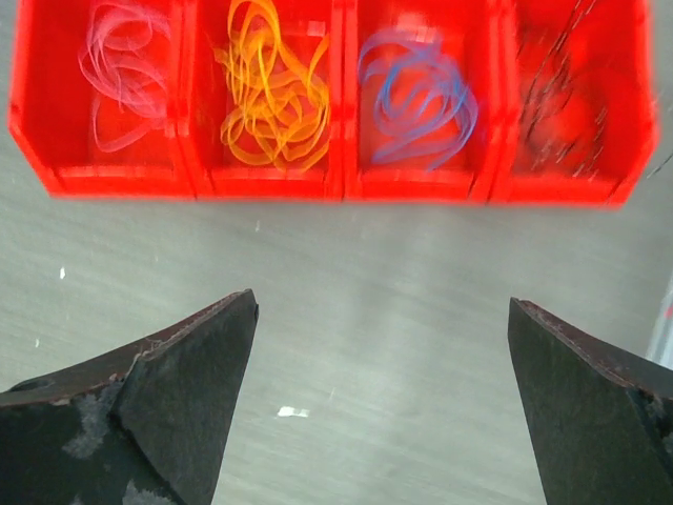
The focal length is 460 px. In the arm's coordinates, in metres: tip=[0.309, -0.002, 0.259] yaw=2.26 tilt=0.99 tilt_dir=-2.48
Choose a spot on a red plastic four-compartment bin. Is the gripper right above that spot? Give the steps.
Red plastic four-compartment bin: at (180, 163)
Going straight down, the gripper lands at: (373, 304)
Gap right in the picture ≈ -0.150 m
Gap up in the picture ≈ 0.108 m
Picture right, in the arm's axes = (cos(yaw), sin(yaw)) = (cos(2.26), sin(2.26)) = (-0.636, 0.772)
Picture up, in the arm's axes = (-sin(yaw), cos(yaw)) = (-0.772, -0.636)
Move = gap right × picture right + gap up × picture up = -0.150 × (-0.636, 0.772) + 0.108 × (-0.772, -0.636) = (0.012, -0.184) m
Goal = tip + move = (0.309, -0.002) + (0.012, -0.184) = (0.321, -0.186) m
Distance to move = √(0.012² + (-0.184)²) = 0.184 m
Lined up (within 0.02 m)? 0.184 ≥ 0.02, so no
